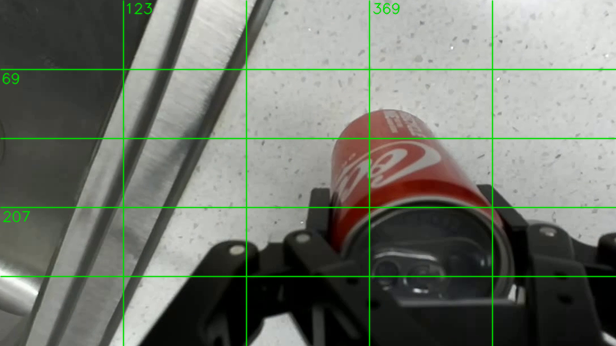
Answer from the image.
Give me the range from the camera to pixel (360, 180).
approx. 0.145 metres
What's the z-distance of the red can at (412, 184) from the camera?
approx. 0.130 metres
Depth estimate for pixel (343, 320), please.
approx. 0.087 metres
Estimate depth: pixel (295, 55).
approx. 0.209 metres
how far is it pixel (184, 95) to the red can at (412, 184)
approx. 0.133 metres
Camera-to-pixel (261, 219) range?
approx. 0.244 metres
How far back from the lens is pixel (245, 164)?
approx. 0.232 metres
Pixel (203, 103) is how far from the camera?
approx. 0.213 metres
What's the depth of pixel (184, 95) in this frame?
approx. 0.212 metres
